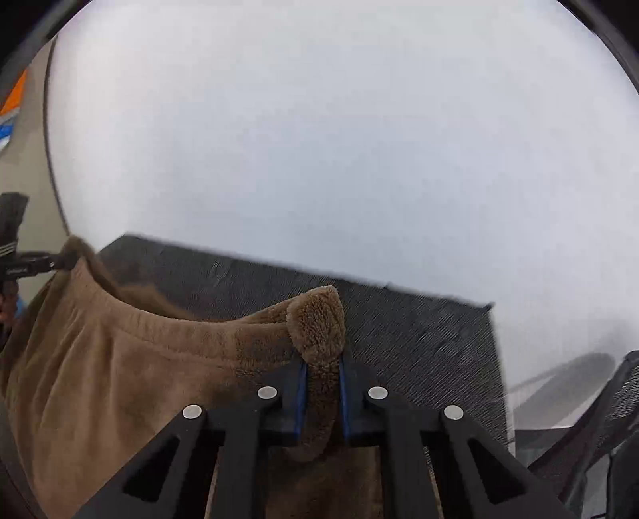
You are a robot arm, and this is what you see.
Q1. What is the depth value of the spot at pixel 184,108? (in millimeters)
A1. 242 millimeters

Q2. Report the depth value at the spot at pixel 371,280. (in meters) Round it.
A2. 0.32 meters

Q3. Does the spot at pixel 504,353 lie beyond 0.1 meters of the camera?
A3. Yes

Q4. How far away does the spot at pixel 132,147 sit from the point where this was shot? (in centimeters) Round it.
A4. 29 centimeters

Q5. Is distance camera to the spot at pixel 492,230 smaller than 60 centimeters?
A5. Yes

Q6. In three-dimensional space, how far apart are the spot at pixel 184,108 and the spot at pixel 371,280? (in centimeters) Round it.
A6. 36 centimeters

